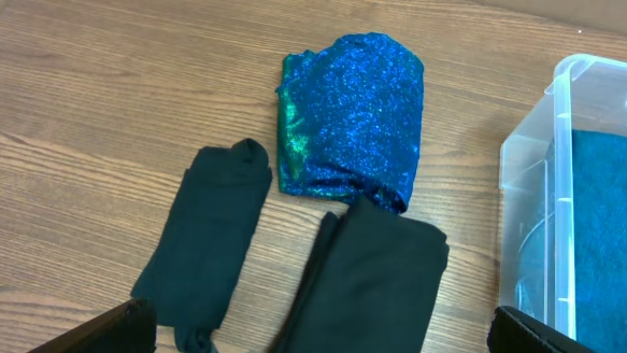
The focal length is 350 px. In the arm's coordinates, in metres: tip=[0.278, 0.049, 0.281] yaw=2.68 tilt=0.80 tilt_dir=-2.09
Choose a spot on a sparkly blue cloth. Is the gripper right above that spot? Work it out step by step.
Sparkly blue cloth: pixel (350, 90)
Going straight down, the gripper lands at: (304, 318)
Error right in the image ≈ 0.043 m
Error up in the image ≈ 0.231 m
Image right, in the arm's axes = (cos(yaw), sin(yaw)) = (cos(2.68), sin(2.68)) = (-0.895, 0.445)
Image up, in the arm's axes = (-sin(yaw), cos(yaw)) = (-0.445, -0.895)
Move = error right · image right + error up · image up = 0.043 · (-0.895, 0.445) + 0.231 · (-0.445, -0.895) = (-0.141, -0.188) m
Target = tip + move = (0.278, 0.049) + (-0.141, -0.188) = (0.137, -0.139) m
Distance to move = √((-0.141)² + (-0.188)²) = 0.235 m
Lined up (within 0.02 m)? 0.235 ≥ 0.02, so no
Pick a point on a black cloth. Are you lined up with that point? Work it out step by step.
Black cloth: pixel (189, 274)
Going straight down, the gripper lands at: (304, 318)
Error right in the image ≈ -0.117 m
Error up in the image ≈ 0.040 m
Image right, in the arm's axes = (cos(yaw), sin(yaw)) = (cos(2.68), sin(2.68)) = (-0.895, 0.445)
Image up, in the arm's axes = (-sin(yaw), cos(yaw)) = (-0.445, -0.895)
Move = error right · image right + error up · image up = -0.117 · (-0.895, 0.445) + 0.040 · (-0.445, -0.895) = (0.087, -0.088) m
Target = tip + move = (0.278, 0.049) + (0.087, -0.088) = (0.365, -0.039) m
Distance to move = √(0.087² + (-0.088)²) = 0.124 m
Lined up (within 0.02 m)? 0.124 ≥ 0.02, so no
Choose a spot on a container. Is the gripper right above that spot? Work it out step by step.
Container: pixel (603, 97)
Going straight down, the gripper lands at: (304, 318)
Error right in the image ≈ 0.298 m
Error up in the image ≈ 0.213 m
Image right, in the arm's axes = (cos(yaw), sin(yaw)) = (cos(2.68), sin(2.68)) = (-0.895, 0.445)
Image up, in the arm's axes = (-sin(yaw), cos(yaw)) = (-0.445, -0.895)
Move = error right · image right + error up · image up = 0.298 · (-0.895, 0.445) + 0.213 · (-0.445, -0.895) = (-0.361, -0.058) m
Target = tip + move = (0.278, 0.049) + (-0.361, -0.058) = (-0.083, -0.009) m
Distance to move = √((-0.361)² + (-0.058)²) = 0.366 m
Lined up (within 0.02 m)? 0.366 ≥ 0.02, so no
